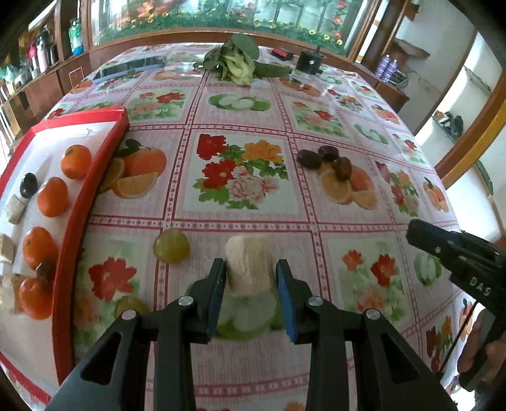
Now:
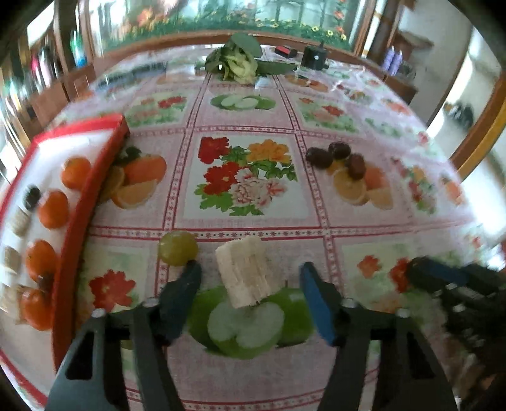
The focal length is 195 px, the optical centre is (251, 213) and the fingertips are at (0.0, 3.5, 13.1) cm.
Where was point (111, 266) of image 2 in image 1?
[111, 254]
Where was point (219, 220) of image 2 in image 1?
[216, 212]
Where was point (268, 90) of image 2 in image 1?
[264, 92]
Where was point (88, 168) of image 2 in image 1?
[89, 158]
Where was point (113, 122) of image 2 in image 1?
[114, 114]
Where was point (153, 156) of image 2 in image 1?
[153, 150]
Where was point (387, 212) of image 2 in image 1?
[370, 212]
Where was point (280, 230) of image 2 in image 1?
[272, 223]
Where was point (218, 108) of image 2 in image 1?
[215, 107]
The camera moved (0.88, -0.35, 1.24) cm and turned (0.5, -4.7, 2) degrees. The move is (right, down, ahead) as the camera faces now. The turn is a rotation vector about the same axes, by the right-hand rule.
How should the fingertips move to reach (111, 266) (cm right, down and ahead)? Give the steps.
Match in image 1: (111, 254)
Lens distortion: too large to triangulate
Depth ≈ 11.1 cm
Right of the camera ≈ -10.2 cm
Down from the camera ≈ 3.9 cm
From the fingertips = (right, down, depth) - fingertips = (-10.2, 3.9, 11.1) - (0.0, 3.5, 13.1) = (-10.2, 0.4, -2.0) cm
Between the fingers? no
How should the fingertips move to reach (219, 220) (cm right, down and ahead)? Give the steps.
Match in image 1: (216, 212)
Lens distortion: too large to triangulate
Depth ≈ 13.9 cm
Right of the camera = (x - centre x) · depth / focal length = (219 - 251) · 13.9 / 195 = -2.3 cm
Down from the camera = (y - centre y) · depth / focal length = (220 - 213) · 13.9 / 195 = 0.5 cm
From the fingertips = (right, down, depth) - fingertips = (-2.3, 0.5, 13.9) - (0.0, 3.5, 13.1) = (-2.3, -3.0, 0.8) cm
Between the fingers? no
